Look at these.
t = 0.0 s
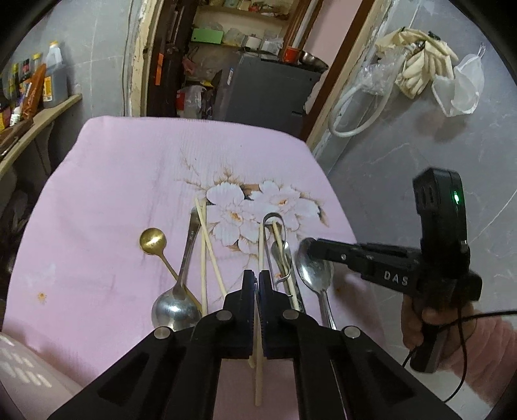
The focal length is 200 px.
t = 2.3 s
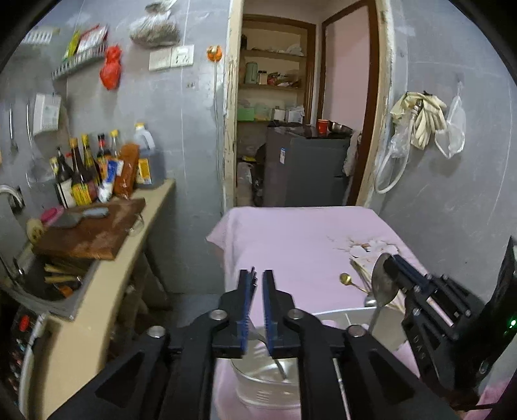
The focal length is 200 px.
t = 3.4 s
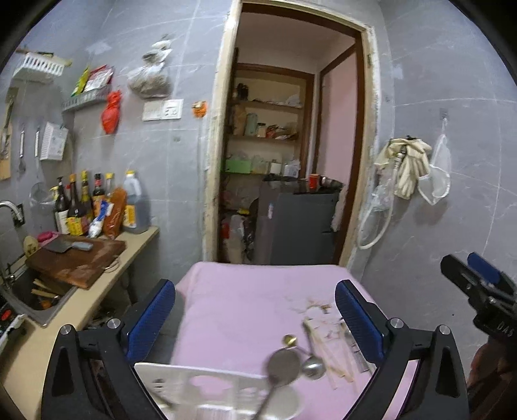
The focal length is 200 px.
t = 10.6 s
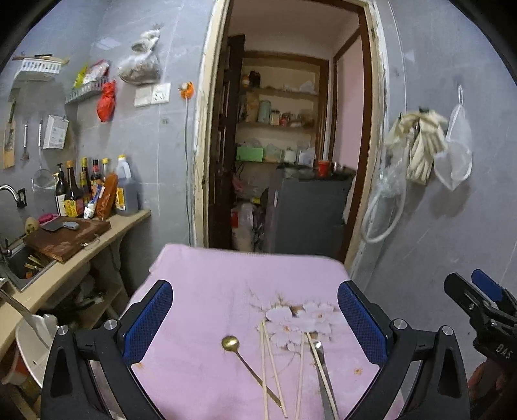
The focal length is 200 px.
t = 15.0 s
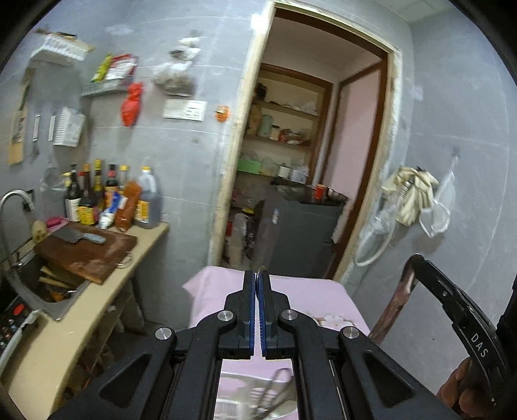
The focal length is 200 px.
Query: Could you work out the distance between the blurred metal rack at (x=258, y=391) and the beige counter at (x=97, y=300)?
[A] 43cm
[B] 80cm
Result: A
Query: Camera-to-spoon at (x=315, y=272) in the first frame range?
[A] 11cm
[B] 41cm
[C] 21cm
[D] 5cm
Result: C
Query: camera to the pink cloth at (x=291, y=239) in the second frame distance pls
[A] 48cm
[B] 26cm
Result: A
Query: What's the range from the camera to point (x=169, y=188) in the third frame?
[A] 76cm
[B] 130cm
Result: A
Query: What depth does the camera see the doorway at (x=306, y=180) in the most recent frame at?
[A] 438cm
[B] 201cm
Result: B
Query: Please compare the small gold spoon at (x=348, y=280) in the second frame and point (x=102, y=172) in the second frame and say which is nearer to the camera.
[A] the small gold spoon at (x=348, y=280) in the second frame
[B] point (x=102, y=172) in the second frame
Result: A
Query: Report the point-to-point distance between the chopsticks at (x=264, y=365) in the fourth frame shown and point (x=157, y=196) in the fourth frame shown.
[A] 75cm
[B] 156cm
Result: A
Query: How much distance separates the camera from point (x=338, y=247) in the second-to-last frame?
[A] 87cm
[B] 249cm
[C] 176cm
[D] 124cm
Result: D
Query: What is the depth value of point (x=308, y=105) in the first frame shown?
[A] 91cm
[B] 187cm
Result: A
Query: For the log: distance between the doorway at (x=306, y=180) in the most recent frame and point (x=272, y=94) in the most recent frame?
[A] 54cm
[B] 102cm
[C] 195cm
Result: B
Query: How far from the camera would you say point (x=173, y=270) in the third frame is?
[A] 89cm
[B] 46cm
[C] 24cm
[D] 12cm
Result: A
